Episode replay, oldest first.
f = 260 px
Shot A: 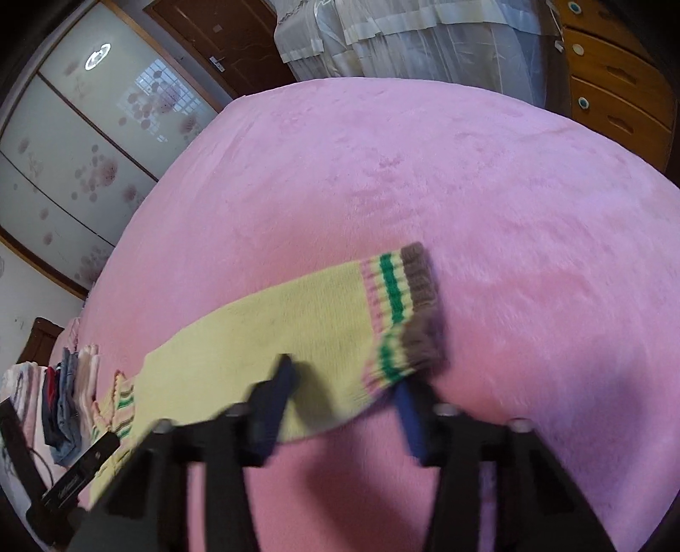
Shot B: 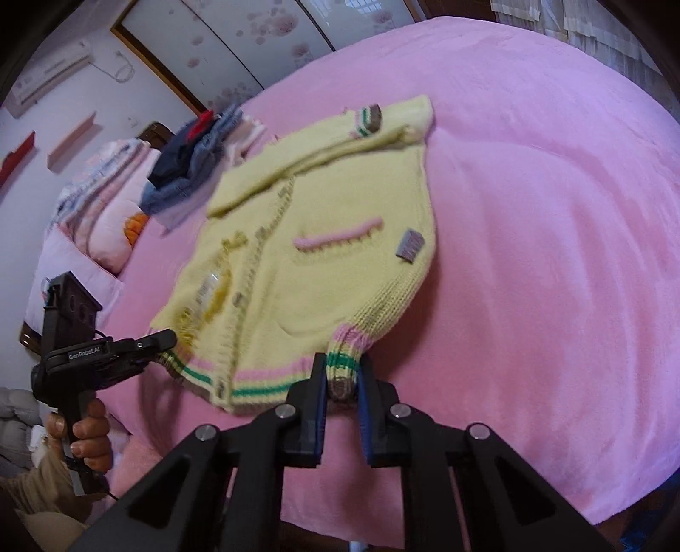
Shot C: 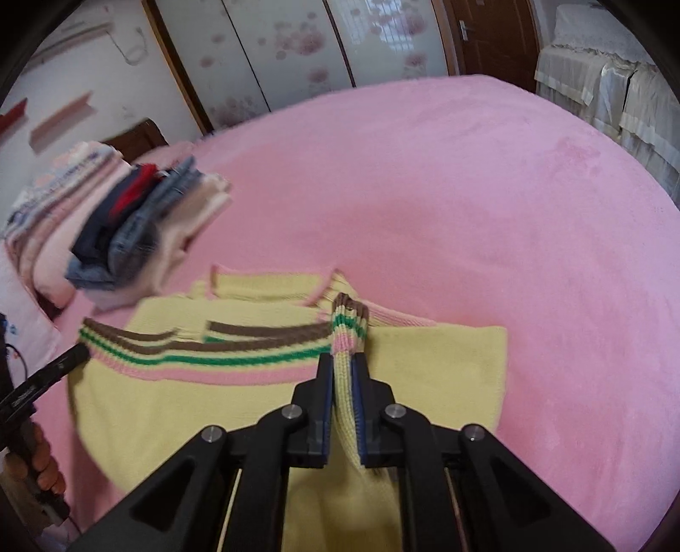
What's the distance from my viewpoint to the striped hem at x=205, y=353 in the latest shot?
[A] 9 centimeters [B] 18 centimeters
B
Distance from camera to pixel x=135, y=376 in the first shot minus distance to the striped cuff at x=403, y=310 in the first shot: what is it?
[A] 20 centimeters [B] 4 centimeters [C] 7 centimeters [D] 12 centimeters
D
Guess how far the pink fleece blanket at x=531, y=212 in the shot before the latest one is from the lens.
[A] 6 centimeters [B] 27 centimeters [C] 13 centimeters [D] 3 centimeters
C
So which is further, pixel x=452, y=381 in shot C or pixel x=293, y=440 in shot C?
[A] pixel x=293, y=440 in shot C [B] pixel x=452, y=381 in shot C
B
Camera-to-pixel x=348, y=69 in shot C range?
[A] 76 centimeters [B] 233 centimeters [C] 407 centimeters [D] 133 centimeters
D
